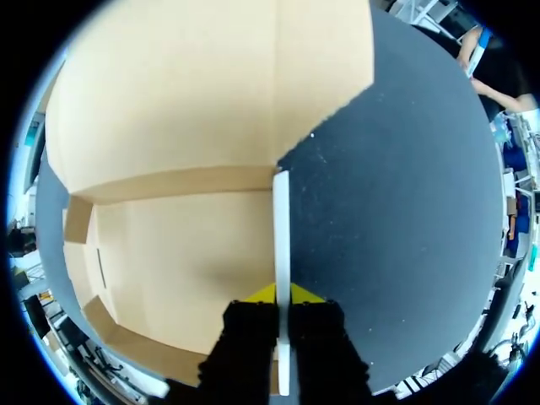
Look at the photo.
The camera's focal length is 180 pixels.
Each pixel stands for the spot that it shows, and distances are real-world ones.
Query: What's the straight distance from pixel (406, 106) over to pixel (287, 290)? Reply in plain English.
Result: Best guess: 7.4 in.
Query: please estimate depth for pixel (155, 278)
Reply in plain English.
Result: Looks like 4.1 in.
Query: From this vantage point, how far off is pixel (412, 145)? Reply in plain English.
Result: Roughly 4.6 in.
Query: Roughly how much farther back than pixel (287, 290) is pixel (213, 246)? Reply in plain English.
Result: I'd say 1.2 in.
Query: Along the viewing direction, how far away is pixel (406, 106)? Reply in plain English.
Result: 4.6 in, roughly.
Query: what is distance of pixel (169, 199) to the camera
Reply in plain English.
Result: Roughly 4.1 in.
